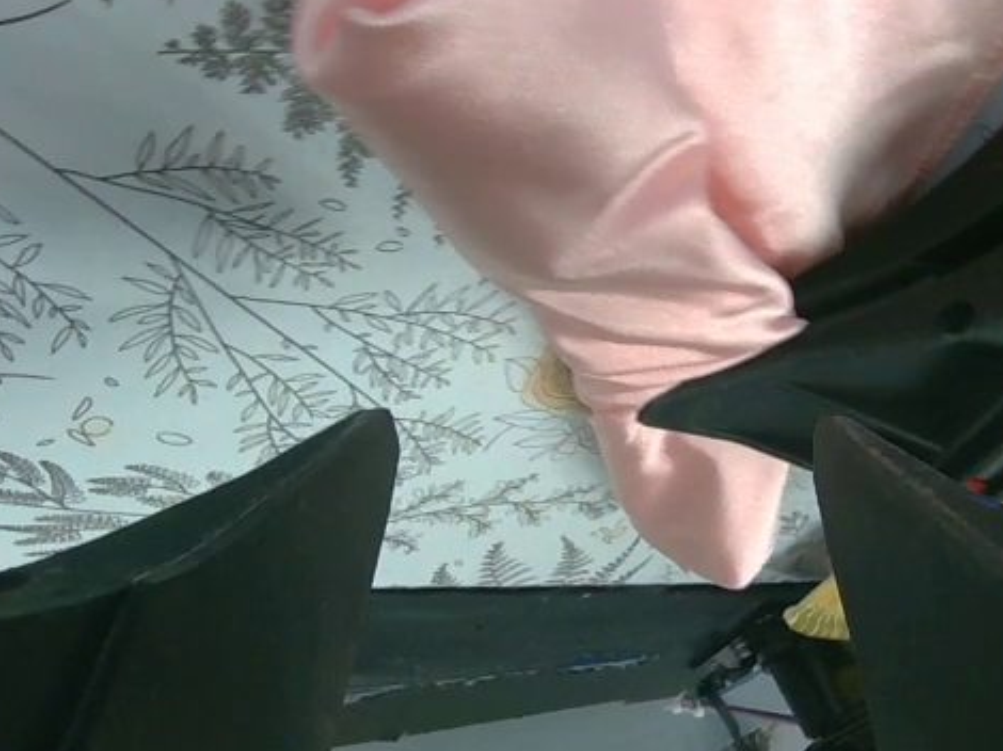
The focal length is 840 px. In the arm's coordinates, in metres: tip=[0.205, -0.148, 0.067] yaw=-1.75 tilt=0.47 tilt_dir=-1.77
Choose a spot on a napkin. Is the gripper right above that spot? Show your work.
Napkin: at (647, 69)
Going straight down, the gripper lands at: (483, 232)
Error right in the image ≈ 0.021 m
Error up in the image ≈ 0.052 m
Image right, in the arm's axes = (cos(yaw), sin(yaw)) = (cos(-1.75), sin(-1.75)) = (-0.178, -0.984)
Image up, in the arm's axes = (-sin(yaw), cos(yaw)) = (0.984, -0.178)
Move = error right × image right + error up × image up = 0.021 × (-0.178, -0.984) + 0.052 × (0.984, -0.178) = (0.047, -0.030) m
New position = tip + move = (0.205, -0.148) + (0.047, -0.030) = (0.252, -0.178) m
Length of the move = √(0.047² + (-0.030)²) = 0.056 m
Lined up (within 0.02 m)? 0.056 ≥ 0.02, so no
